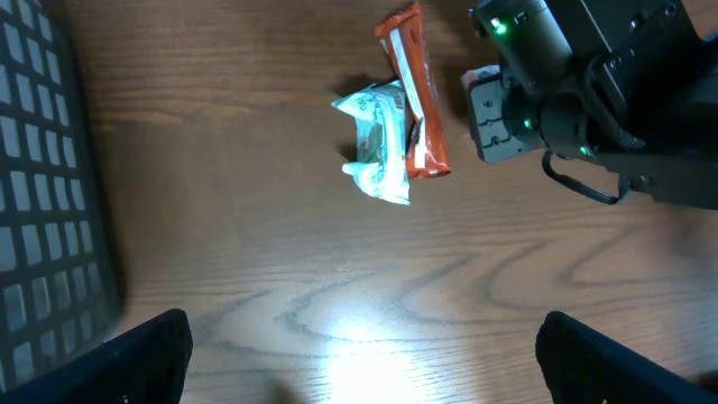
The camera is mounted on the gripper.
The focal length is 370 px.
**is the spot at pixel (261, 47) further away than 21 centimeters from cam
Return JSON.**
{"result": true}

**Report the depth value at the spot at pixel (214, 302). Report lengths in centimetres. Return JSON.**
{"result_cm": 36.8}

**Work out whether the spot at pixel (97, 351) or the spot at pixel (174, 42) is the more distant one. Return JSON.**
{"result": "spot at pixel (174, 42)"}

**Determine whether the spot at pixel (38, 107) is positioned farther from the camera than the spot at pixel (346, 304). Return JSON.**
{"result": false}

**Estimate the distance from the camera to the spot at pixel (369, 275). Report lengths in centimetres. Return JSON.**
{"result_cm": 38.2}

